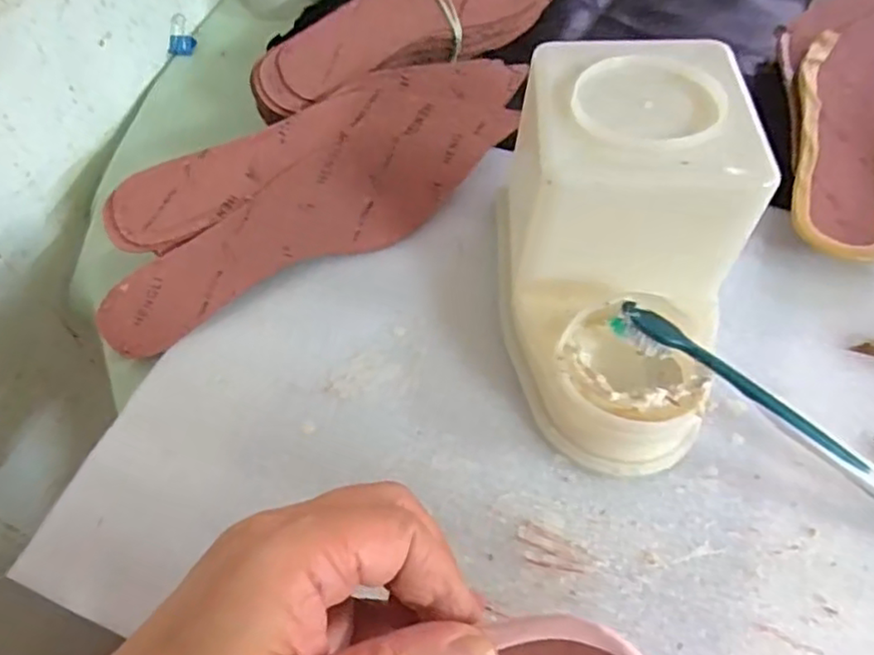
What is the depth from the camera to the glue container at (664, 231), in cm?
32.6
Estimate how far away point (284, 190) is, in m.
0.428
